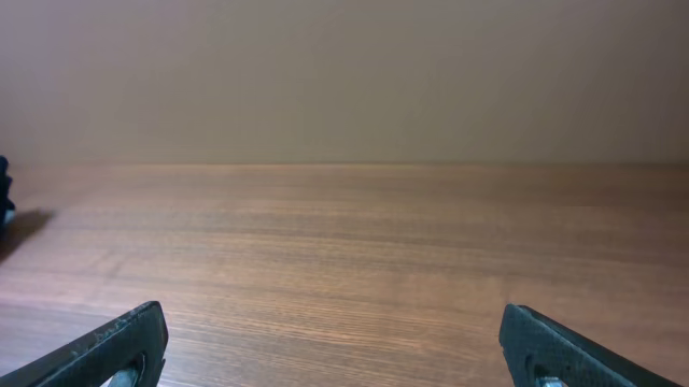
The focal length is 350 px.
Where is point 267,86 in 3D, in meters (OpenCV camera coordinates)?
(-0.125, -0.179, 0.591)

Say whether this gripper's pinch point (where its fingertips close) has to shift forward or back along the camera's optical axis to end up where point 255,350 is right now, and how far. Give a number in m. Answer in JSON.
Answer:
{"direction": "forward", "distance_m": 0.208}

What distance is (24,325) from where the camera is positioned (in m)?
0.35

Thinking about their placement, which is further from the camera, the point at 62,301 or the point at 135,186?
the point at 135,186

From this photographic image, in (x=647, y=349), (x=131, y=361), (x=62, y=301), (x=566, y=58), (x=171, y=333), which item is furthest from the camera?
(x=566, y=58)

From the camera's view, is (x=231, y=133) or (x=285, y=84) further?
(x=231, y=133)

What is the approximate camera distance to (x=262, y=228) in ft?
1.55

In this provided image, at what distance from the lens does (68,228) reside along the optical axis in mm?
518

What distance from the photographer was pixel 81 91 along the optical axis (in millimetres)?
663

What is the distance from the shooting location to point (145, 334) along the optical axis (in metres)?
0.08

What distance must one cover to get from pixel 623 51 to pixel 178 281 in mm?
645

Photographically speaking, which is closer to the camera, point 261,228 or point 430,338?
point 430,338

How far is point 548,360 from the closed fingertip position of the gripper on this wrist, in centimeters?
4.9

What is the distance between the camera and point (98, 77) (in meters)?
0.64

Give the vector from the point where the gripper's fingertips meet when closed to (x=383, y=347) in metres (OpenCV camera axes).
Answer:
(0.036, 0.097, 0.200)

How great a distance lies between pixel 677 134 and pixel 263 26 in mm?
643

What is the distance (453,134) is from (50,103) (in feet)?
2.56

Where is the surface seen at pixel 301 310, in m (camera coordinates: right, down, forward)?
(-0.038, 0.115, 0.339)

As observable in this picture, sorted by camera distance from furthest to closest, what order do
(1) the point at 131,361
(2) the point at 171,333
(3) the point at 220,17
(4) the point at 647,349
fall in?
(3) the point at 220,17 > (2) the point at 171,333 > (4) the point at 647,349 > (1) the point at 131,361

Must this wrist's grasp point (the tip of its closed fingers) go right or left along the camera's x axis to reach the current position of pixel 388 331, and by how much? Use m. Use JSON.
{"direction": "right", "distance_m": 0.042}

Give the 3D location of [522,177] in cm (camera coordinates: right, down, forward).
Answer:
(27.8, -2.2, 53.3)

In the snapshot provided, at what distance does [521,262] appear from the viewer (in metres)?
0.37

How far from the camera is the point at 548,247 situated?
38.8cm

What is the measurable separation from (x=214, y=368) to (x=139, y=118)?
1.822 feet

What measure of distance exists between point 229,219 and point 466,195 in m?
0.34

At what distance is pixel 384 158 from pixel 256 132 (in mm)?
238

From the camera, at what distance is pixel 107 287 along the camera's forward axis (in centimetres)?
39.2
